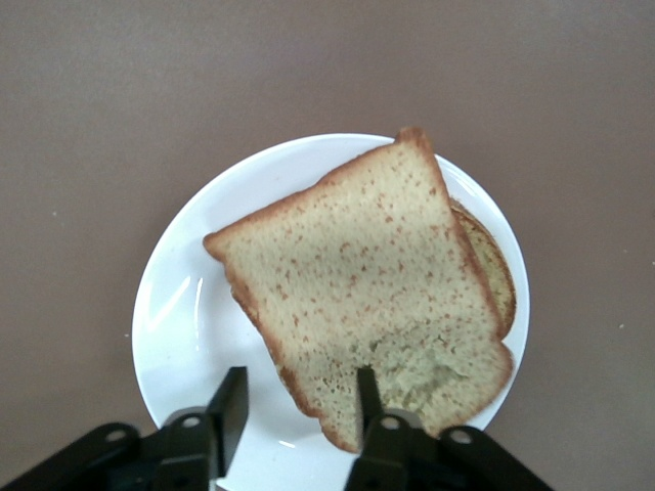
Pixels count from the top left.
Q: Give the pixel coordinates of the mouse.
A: not found
Q: Lateral offset, tool tip to the plate at x=184, y=307?
A: left by 6.5 centimeters
